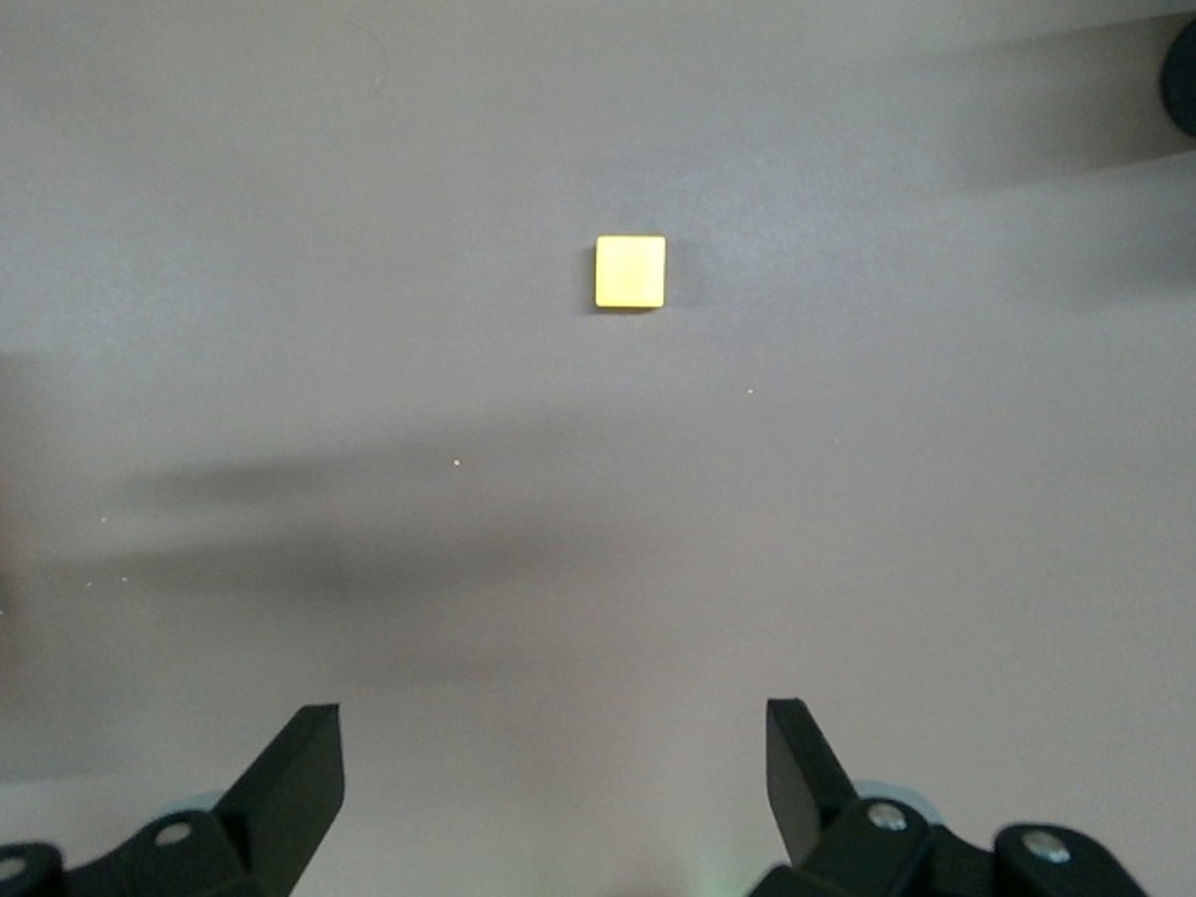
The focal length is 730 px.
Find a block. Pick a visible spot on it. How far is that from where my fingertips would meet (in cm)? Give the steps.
Where the fingertips would meet: pixel (555, 714), depth ≈ 16.4 cm
Block: pixel (630, 271), depth ≈ 52.5 cm
Ahead = object depth - fingertip depth = 52.5 - 16.4 = 36.1 cm
Right of the fingertips ≈ 3.1 cm
Down from the fingertips ≈ -19.0 cm
Straight-line distance = √(ahead² + right² + down²) = √(36.1² + 3.1² + (-19.0)²) = 40.9 cm
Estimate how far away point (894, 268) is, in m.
0.56
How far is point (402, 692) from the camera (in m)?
0.64
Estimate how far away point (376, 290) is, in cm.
57.6
